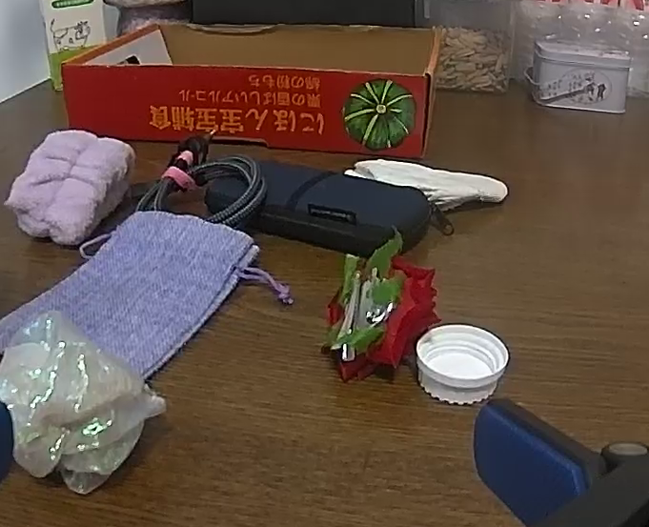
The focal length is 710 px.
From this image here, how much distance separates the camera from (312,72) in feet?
1.807

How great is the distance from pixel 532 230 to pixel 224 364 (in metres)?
0.240

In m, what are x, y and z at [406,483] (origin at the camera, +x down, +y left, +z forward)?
(0.084, -0.032, 0.262)

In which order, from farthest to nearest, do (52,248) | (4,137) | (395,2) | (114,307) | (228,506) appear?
(395,2)
(4,137)
(52,248)
(114,307)
(228,506)

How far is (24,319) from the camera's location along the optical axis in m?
0.345

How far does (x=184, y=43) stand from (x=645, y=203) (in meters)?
0.541

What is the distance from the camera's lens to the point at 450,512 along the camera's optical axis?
0.249 meters

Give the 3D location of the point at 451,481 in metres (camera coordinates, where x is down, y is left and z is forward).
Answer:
(0.084, -0.050, 0.263)

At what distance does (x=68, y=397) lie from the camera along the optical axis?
0.231m

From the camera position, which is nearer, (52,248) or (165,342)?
(165,342)

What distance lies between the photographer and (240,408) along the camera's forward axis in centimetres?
29.9

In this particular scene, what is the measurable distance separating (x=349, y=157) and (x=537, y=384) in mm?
307

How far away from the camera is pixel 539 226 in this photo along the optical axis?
465 mm

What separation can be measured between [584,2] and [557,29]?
0.153 feet

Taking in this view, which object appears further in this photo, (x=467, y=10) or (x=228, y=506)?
(x=467, y=10)

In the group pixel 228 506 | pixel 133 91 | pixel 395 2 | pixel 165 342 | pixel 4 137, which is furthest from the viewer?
pixel 395 2

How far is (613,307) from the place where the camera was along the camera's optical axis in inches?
14.71

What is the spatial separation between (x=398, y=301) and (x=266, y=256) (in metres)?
0.130

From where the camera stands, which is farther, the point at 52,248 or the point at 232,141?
the point at 232,141

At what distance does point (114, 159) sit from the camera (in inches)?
17.67

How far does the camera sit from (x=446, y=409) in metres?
0.301

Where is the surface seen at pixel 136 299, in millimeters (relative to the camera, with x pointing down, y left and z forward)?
(19, 97, 359)

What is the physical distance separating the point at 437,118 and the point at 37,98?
456mm
